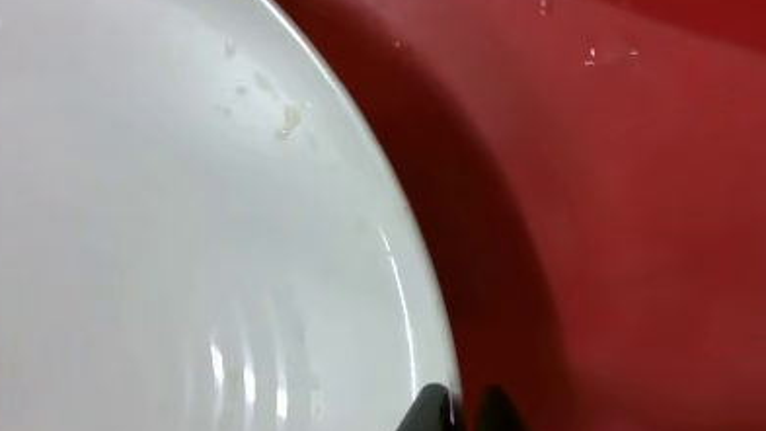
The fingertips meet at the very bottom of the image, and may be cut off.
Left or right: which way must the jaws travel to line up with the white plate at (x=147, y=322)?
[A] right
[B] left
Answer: [B]
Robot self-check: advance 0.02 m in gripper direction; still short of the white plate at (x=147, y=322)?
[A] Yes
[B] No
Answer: [A]
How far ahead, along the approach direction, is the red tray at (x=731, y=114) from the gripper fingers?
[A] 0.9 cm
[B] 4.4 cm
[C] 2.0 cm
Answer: [C]
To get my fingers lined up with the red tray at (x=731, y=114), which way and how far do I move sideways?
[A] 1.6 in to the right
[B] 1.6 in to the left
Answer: [A]
